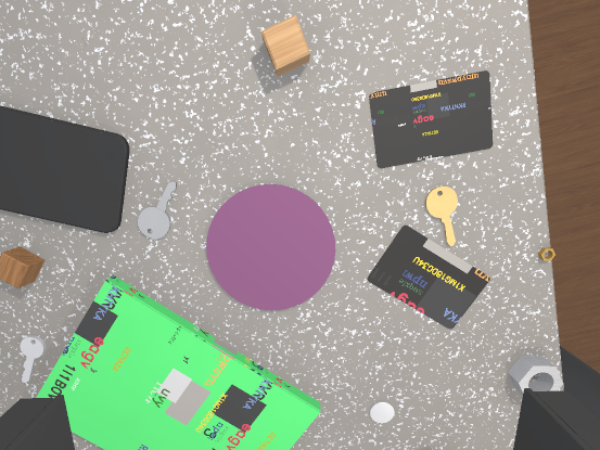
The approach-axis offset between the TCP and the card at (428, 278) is 227 mm.
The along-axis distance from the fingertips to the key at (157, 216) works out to 228 mm.
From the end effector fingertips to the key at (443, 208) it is 254 mm.
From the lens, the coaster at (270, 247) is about 299 mm away.
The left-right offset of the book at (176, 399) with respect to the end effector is 99 mm to the left.
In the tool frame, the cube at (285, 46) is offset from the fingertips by 4 mm to the left, 118 mm up and 209 mm forward.
